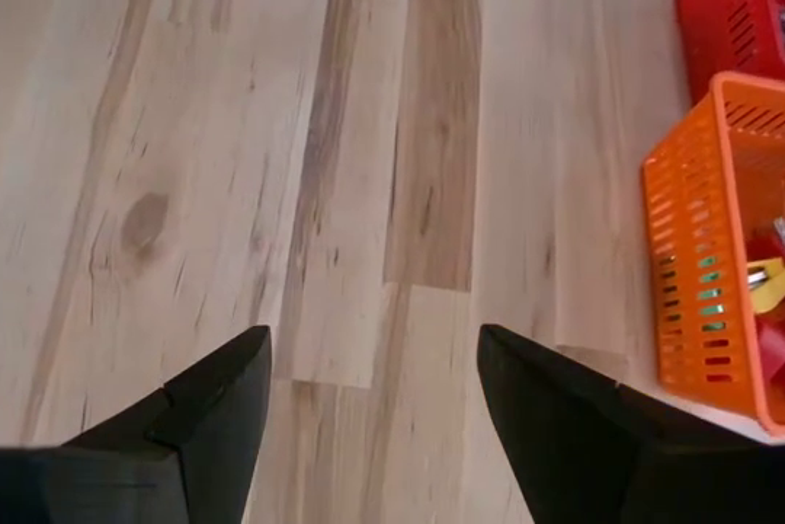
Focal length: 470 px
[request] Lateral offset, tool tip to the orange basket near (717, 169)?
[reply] 15.3 centimeters to the right, roughly.
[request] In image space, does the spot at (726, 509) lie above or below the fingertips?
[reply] The spot at (726, 509) appears below the fingertips in the shot.
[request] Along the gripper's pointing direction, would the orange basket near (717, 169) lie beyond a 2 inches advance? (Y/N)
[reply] Y
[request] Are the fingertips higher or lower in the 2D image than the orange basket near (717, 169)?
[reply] The fingertips are lower in the 2D image.
